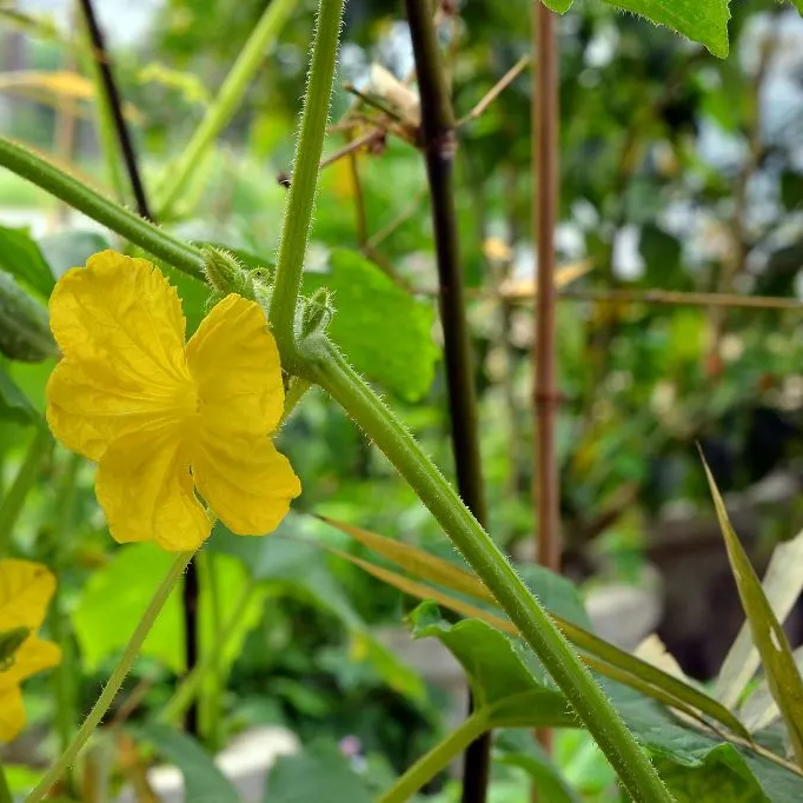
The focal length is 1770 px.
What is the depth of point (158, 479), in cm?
27.2
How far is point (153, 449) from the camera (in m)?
0.273
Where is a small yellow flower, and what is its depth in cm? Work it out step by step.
Location: (168, 405)
Endpoints: (85, 267), (246, 533)
Apparent size = √((246 - 85)² + (533 - 267)²) = 311 px
True size ≈ 4.7 cm
Distance = focal length · true size / apparent size = 1770 · 4.7 / 311 = 26.7 cm
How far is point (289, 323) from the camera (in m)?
0.268
